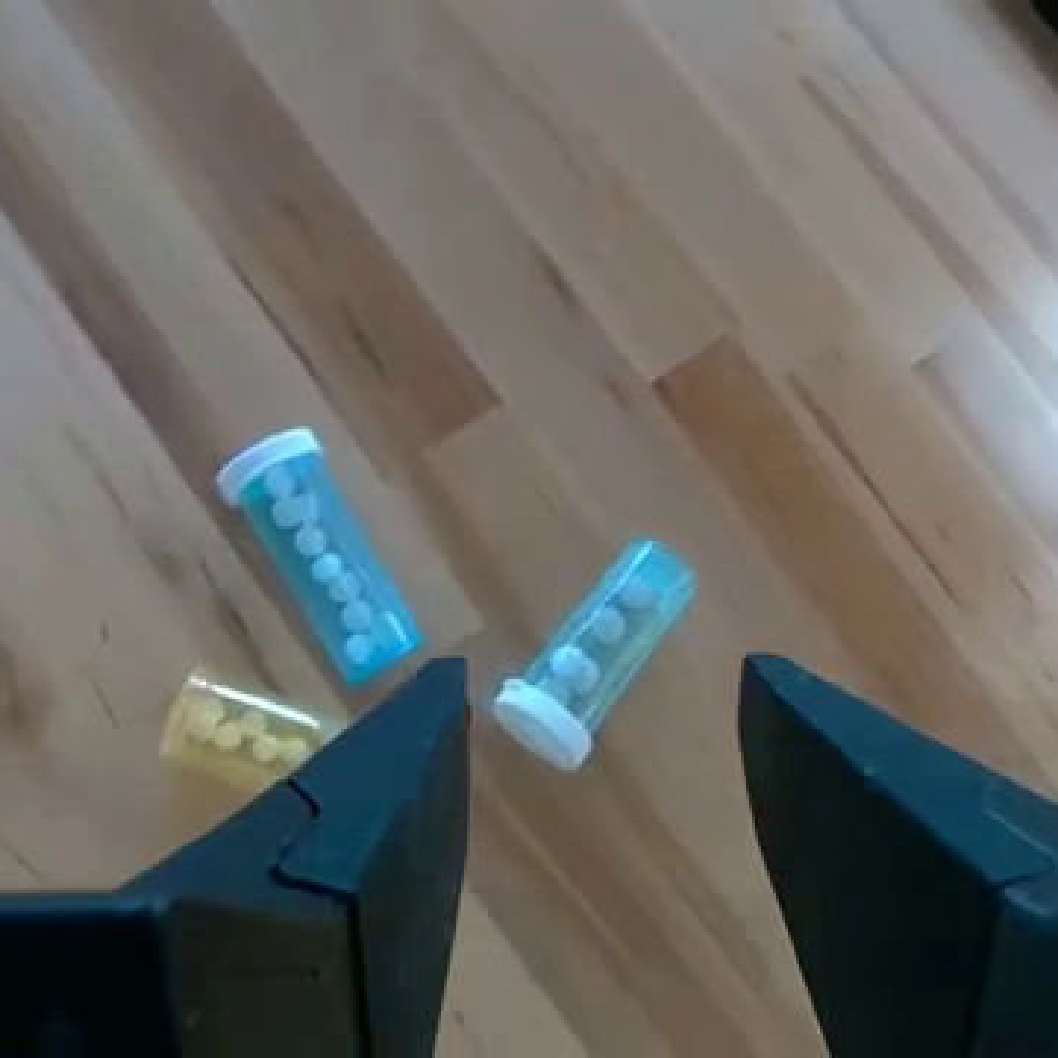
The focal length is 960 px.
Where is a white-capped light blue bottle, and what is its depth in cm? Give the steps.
Pixel: (271, 483)
Endpoints: (257, 446), (391, 663)
Span in the image = √((391 − 257)² + (663 − 446)²) = 255 px
Actual span ≈ 6.4 cm
Depth = focal length × actual span / span in the image = 960 × 6.4 / 255 = 24.1 cm
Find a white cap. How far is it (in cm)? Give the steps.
Pixel: (527, 709)
Endpoints: (501, 689), (583, 759)
Span in the image = √((583 − 501)² + (759 − 689)²) = 108 px
Actual span ≈ 2.7 cm
Depth = focal length × actual span / span in the image = 960 × 2.7 / 108 = 24.0 cm
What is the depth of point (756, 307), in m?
0.319
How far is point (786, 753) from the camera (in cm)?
9.1
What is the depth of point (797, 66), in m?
0.359
